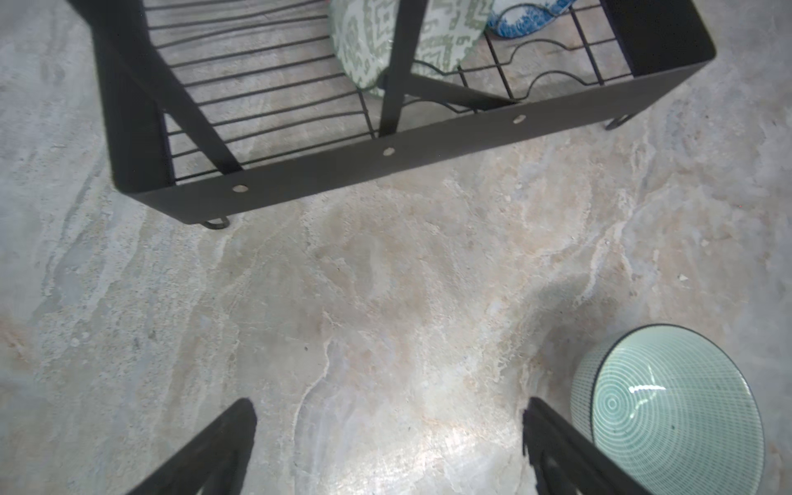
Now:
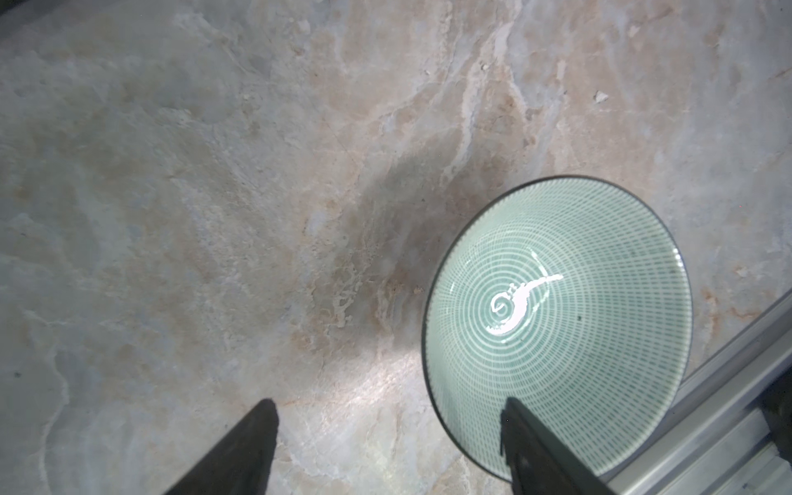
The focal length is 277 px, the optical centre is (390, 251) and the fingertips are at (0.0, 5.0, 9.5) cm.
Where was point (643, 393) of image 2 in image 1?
[731, 492]
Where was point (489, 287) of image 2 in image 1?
[605, 385]
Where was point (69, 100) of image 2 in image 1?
[383, 207]
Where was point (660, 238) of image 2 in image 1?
[738, 381]
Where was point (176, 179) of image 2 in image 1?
[422, 260]
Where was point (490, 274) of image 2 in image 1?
[606, 376]
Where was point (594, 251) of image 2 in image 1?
[687, 379]
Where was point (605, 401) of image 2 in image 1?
[699, 493]
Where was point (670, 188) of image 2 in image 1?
[736, 353]
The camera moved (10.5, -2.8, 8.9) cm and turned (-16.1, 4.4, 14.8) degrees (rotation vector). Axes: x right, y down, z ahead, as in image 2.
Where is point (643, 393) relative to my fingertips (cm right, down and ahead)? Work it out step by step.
Match in image 1: (731, 492)
Lens distortion: small, but non-square pixels can throw off triangulation
Depth by eye ~ 11.7 cm
Right of the camera ~ 10.7 cm
Down from the camera ~ 5.6 cm
Offset = (right, down, depth) - fingertips = (10.7, 5.6, 11.7) - (0.0, 5.0, 9.5) = (10.7, 0.6, 2.2) cm
Between the fingers? no
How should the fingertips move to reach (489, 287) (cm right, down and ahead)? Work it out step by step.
Match in image 1: (605, 385)
Lens distortion: small
With the camera's turn undone = (605, 385) rotated by (16.1, -4.4, -14.8) degrees = (576, 246)
Shift in x = 576 - 489 = 87 px
Pixels from centre = 576 - 390 = 186 px
Depth = (focal length * move right - pixels from centre * move ahead) / shift = (277 * 10.5 - 186 * 8.9) / 87 = (2908.5 - 1655.4) / 87 = 1253.1 / 87 = 14.4 cm
Right of the camera ~ 5.2 cm
Down from the camera ~ 1.7 cm
Offset = (right, down, depth) - fingertips = (5.2, 1.7, 14.4) - (0.0, 5.0, 9.5) = (5.2, -3.3, 4.9) cm
Between the fingers? no
